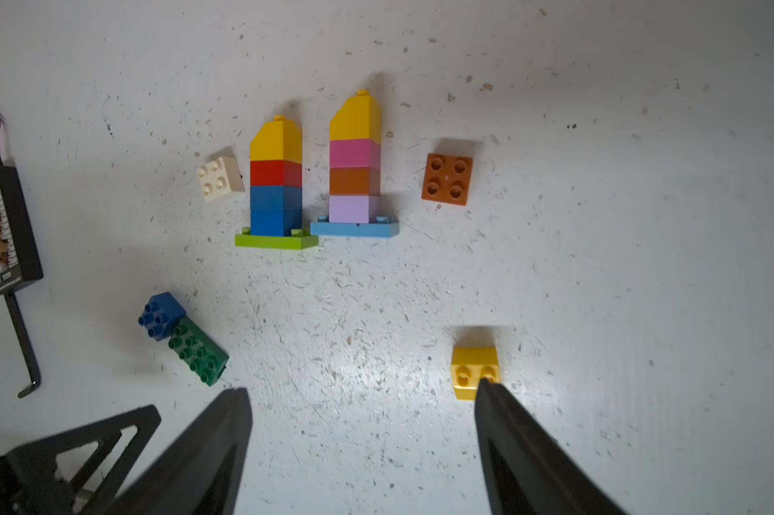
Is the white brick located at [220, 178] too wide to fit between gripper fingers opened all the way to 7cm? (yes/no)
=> no
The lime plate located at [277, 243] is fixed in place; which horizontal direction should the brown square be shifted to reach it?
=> left
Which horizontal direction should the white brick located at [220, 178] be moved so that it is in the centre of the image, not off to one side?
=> right
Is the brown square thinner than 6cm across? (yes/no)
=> yes
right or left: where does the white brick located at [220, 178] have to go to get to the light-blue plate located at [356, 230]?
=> right
